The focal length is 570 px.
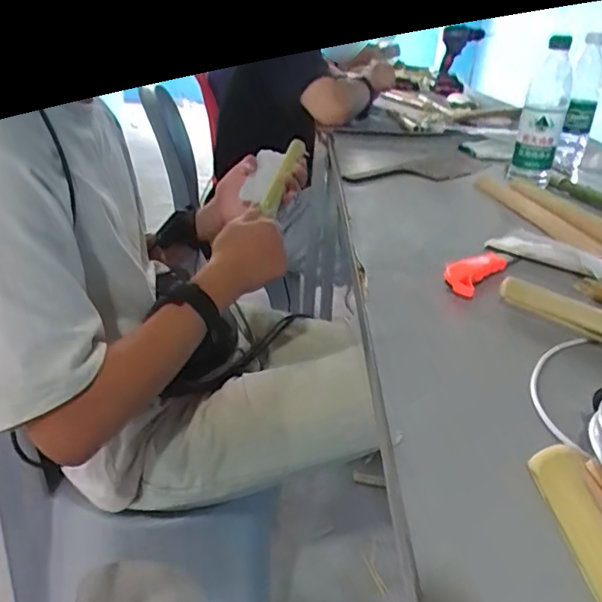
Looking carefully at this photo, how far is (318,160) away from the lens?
1.130 metres

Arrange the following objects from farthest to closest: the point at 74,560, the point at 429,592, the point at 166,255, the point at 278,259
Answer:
the point at 166,255, the point at 74,560, the point at 278,259, the point at 429,592

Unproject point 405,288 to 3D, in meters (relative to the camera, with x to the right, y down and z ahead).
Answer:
(0.102, -0.012, 0.550)

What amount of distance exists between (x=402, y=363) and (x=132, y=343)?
0.289m

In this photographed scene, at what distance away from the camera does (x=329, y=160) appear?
1.091 meters

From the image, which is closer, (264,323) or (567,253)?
(567,253)

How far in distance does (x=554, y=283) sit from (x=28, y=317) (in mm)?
524

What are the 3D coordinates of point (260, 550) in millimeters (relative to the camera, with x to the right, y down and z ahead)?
(-58, 358, 811)

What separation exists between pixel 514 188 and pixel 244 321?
1.512ft

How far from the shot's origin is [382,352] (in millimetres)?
435

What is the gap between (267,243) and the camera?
66.3 cm

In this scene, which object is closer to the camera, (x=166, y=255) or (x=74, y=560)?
(x=74, y=560)

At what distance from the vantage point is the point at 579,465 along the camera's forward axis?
319 millimetres

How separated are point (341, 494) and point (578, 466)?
100.7cm

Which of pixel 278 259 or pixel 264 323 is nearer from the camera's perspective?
pixel 278 259

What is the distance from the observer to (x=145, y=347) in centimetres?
56.8

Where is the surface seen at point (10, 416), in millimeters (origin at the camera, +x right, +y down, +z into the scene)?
(-272, 108, 530)

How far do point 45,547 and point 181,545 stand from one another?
7.37 inches

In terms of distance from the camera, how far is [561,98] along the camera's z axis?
81.6 centimetres

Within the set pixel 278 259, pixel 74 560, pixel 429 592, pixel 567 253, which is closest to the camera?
pixel 429 592

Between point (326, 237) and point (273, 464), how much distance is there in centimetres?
68.0

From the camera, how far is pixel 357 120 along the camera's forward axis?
1.243m

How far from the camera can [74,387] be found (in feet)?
1.757
